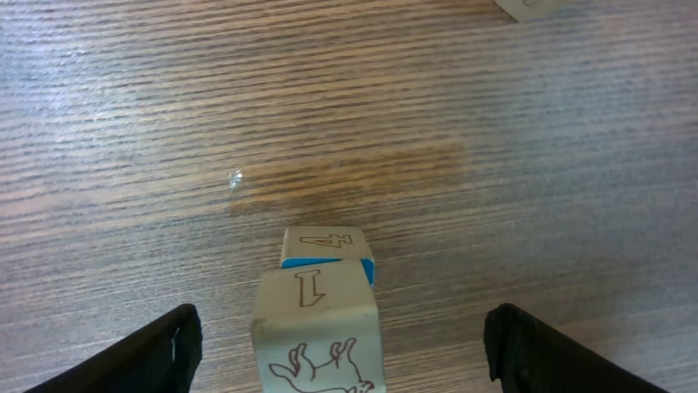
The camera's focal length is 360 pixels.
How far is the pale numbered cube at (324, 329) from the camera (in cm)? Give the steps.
True size ≈ 3.0 cm
Opposite edges: (252, 338), (378, 324)
Apparent size = sqrt((378 - 252)^2 + (338 - 324)^2) = 127 px
Depth = focal length * true size / apparent size = 360 * 3.0 / 127 = 8.5 cm
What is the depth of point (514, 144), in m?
0.142
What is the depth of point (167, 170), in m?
0.129
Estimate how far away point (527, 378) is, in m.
0.081
